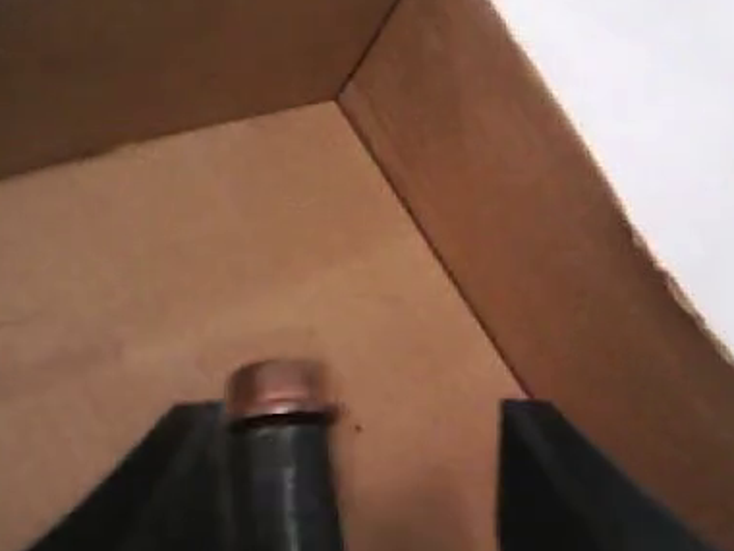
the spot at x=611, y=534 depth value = 9 cm
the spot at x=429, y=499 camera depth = 18 cm
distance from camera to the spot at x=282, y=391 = 16 cm
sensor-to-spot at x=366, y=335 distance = 19 cm
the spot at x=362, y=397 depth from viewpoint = 19 cm
